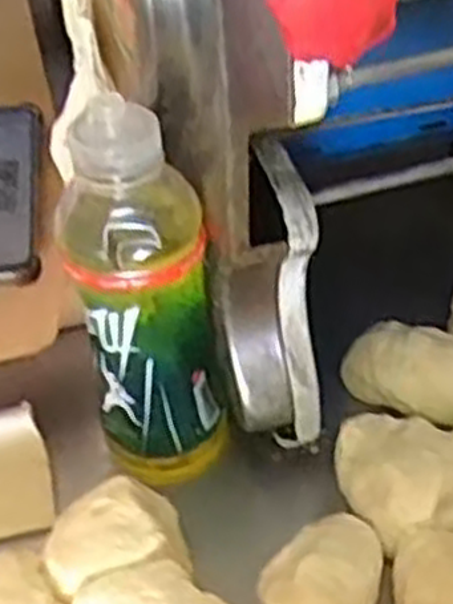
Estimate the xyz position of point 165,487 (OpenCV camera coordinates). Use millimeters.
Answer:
(-34, 106, 570)

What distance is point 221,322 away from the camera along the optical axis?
519 millimetres

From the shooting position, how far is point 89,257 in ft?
1.499

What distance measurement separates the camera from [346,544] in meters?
0.495

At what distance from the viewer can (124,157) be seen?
0.435m

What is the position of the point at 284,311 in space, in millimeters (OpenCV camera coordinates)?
(31, 5, 509)

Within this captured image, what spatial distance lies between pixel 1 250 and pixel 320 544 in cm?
24.0

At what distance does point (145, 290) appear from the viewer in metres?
0.463

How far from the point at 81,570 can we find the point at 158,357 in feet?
0.359

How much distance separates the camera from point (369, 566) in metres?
0.492

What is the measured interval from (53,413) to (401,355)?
0.721 ft

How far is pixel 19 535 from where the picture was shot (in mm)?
550

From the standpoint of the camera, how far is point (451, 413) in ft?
1.840

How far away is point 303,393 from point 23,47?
0.381 metres

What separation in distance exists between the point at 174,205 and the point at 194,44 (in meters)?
0.108

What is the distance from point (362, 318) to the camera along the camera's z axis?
0.709 metres

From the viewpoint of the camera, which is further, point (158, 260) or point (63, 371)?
point (63, 371)

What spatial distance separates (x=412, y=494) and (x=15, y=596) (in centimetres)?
20.1

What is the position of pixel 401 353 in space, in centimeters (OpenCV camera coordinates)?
(10.4, 3.0, 57.2)
